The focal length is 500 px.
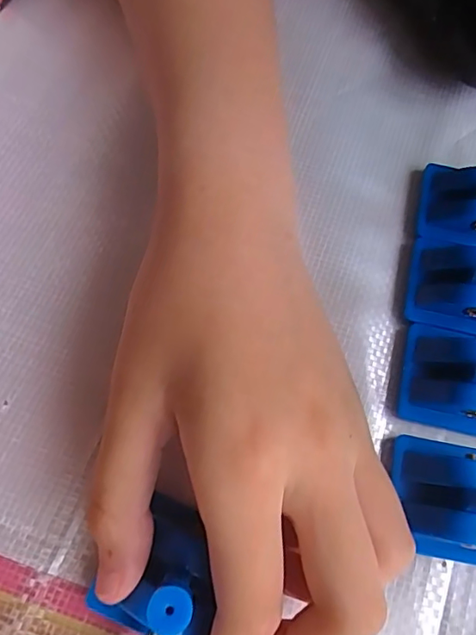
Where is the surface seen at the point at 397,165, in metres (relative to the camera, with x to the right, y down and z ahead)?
(0.067, -0.064, 0.202)

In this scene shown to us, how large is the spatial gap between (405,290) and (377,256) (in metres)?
0.018

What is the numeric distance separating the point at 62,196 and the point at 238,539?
146 mm

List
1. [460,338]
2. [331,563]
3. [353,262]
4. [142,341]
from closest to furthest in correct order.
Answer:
[331,563] < [142,341] < [460,338] < [353,262]

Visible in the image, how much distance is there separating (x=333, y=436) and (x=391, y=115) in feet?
0.494

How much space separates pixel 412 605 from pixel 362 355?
0.253 ft

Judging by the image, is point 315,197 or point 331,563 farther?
point 315,197

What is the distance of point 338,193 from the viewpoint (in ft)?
0.641

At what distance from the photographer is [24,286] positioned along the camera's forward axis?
191 mm

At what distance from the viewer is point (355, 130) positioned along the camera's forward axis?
0.205m

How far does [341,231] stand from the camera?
191 millimetres

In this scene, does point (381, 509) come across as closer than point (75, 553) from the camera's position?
Yes

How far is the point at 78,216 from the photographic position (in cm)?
20.0

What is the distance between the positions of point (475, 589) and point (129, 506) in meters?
0.107

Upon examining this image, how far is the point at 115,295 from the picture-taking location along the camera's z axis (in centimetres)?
18.7

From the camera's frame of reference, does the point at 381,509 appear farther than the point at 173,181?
No

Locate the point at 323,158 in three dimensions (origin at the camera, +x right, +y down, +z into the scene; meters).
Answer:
(0.035, -0.065, 0.200)

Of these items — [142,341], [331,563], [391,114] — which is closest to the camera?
[331,563]

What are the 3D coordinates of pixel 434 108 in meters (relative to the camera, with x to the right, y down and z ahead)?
(0.087, -0.093, 0.211)

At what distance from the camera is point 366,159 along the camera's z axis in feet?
0.663

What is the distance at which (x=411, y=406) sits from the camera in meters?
0.166

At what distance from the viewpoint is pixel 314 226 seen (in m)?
0.191

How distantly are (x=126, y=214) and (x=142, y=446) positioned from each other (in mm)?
95
